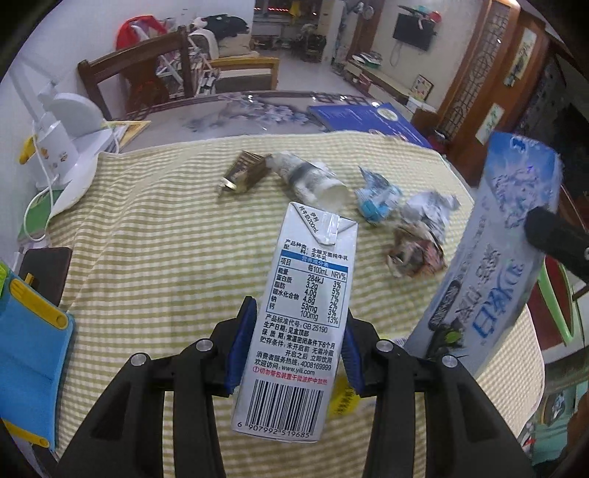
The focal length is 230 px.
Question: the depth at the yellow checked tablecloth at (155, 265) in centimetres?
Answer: approx. 20.6 cm

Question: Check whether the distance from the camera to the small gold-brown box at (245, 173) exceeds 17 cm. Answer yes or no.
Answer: yes

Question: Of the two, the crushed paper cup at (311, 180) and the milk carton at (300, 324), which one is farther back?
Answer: the crushed paper cup

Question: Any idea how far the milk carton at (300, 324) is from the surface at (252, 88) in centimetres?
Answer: approx. 199.3 cm

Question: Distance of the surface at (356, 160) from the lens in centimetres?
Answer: approx. 33.8 cm

